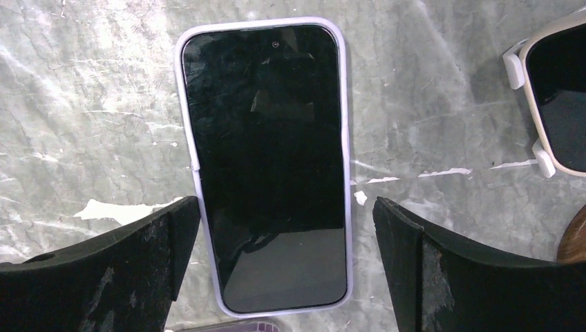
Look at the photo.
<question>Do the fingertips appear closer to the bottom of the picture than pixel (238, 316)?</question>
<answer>no</answer>
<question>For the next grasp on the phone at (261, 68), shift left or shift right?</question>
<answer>left</answer>
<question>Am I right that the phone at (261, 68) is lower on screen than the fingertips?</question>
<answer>no</answer>
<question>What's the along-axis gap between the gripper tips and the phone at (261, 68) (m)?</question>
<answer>~0.040 m</answer>
